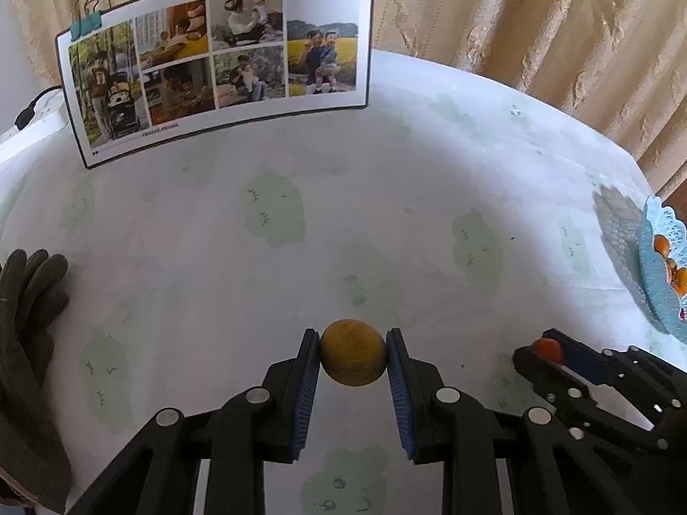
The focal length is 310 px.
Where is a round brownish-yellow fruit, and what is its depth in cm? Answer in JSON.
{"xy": [351, 347], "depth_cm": 11.1}
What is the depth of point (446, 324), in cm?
18.3
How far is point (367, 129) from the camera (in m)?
0.264
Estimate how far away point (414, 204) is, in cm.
22.6
